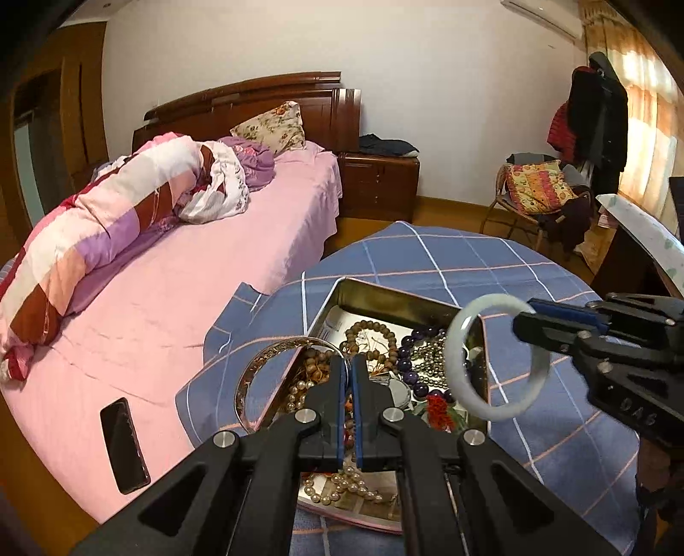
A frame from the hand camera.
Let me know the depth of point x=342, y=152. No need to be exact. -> 158 centimeters
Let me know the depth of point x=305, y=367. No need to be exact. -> 19 centimeters
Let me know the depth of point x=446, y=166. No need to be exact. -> 183 centimeters
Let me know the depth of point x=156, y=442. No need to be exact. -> 27 centimeters
